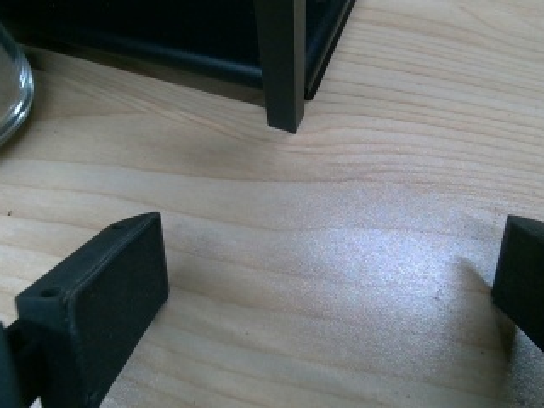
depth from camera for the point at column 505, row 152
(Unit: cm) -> 14.9 centimeters
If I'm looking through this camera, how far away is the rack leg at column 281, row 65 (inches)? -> 5.1 inches
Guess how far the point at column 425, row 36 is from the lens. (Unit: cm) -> 17.6 centimeters
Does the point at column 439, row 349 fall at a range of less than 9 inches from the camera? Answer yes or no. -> yes
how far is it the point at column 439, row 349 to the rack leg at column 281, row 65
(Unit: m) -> 0.113 meters
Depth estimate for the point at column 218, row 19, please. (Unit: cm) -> 16.4 centimeters
